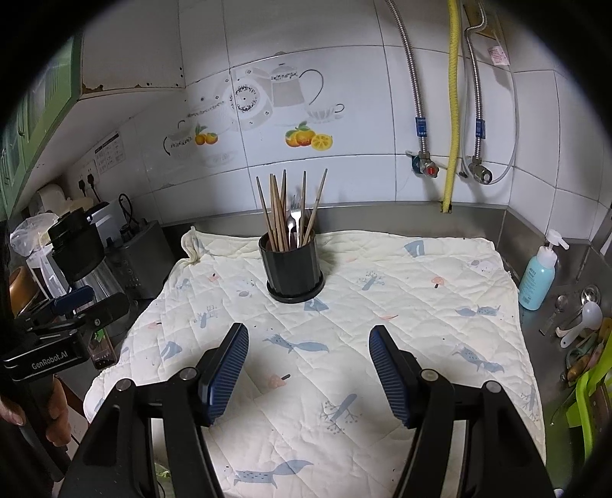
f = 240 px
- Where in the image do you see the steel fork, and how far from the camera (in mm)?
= (297, 215), 453 mm
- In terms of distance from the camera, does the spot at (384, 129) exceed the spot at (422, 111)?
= Yes
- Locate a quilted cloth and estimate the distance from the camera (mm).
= (402, 299), 396 mm
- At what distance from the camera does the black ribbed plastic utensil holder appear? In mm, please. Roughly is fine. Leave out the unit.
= 398
